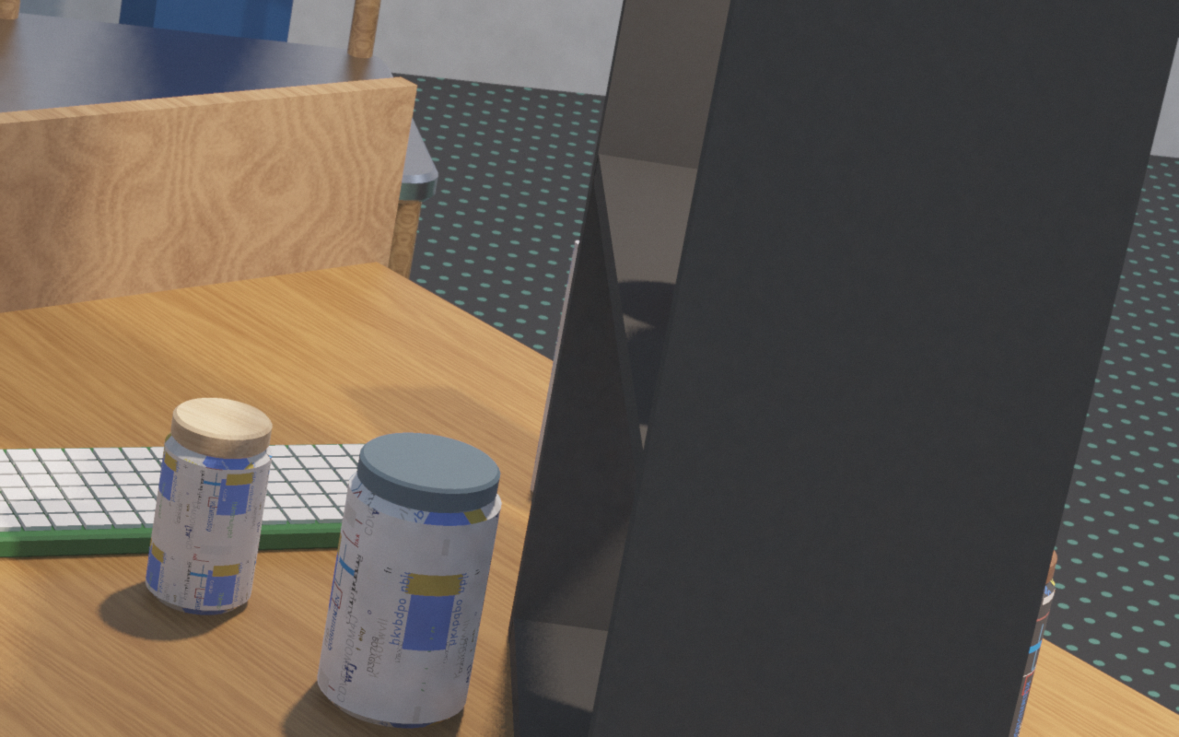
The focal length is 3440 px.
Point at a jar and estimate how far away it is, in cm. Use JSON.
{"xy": [410, 579], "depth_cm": 191.1}
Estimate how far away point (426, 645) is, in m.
1.928
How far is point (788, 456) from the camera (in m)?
1.545
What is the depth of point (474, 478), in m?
1.919
